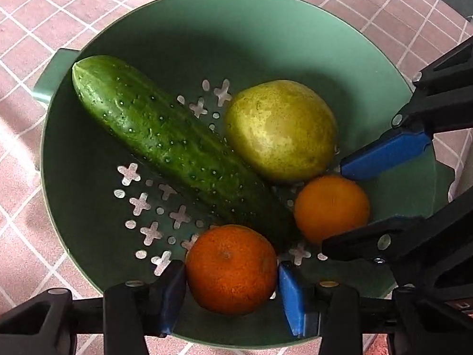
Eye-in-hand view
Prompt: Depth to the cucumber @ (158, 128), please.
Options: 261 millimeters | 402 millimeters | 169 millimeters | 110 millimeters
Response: 169 millimeters

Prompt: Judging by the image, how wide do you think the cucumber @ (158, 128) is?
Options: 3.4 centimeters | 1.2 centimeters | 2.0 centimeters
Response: 3.4 centimeters

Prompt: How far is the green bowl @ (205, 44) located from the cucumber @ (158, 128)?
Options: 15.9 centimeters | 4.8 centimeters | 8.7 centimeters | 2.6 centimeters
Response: 8.7 centimeters

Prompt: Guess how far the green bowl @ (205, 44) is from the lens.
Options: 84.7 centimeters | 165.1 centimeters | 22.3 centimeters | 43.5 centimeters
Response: 22.3 centimeters

